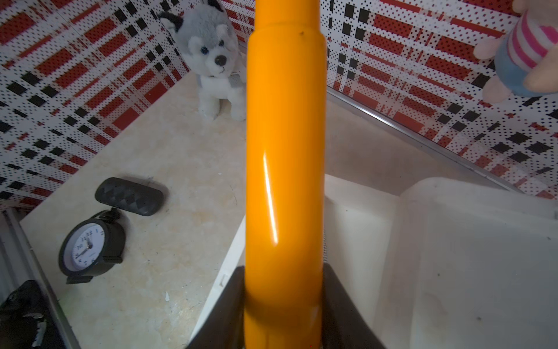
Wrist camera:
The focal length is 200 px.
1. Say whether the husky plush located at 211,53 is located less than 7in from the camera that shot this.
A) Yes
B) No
B
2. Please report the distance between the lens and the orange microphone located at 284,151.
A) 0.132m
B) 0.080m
B
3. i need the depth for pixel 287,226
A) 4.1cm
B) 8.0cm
B
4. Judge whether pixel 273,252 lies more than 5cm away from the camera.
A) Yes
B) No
A
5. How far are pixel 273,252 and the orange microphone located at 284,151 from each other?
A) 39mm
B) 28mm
A
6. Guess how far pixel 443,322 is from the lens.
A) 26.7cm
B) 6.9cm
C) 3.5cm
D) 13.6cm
D
